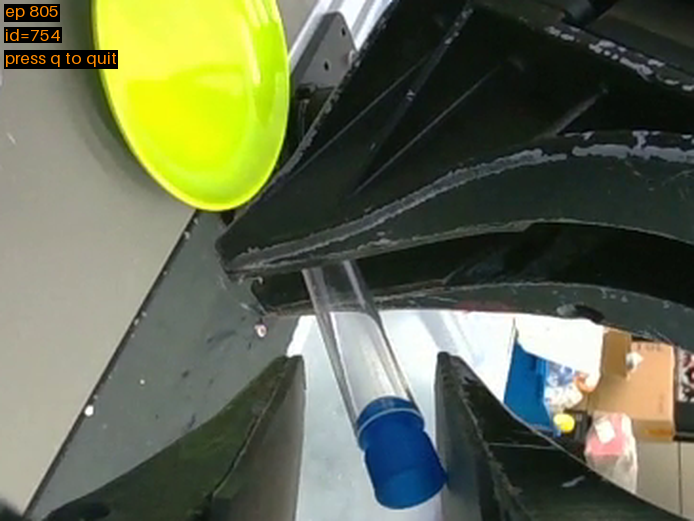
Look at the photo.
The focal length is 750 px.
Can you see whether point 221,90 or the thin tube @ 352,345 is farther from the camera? Probably point 221,90.
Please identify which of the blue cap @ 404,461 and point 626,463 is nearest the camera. The blue cap @ 404,461, it seems.
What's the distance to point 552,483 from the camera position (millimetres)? About 81 millimeters from the camera.
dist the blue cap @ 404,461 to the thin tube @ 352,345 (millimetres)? Straight line: 29 millimeters.
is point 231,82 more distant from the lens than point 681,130 yes
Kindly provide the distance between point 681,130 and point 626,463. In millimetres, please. The distance is about 4730 millimeters.
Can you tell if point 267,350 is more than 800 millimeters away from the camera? no
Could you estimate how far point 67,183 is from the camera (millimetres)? It's roughly 306 millimeters from the lens.
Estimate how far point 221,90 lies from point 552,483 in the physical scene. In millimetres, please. Approximately 347 millimeters.
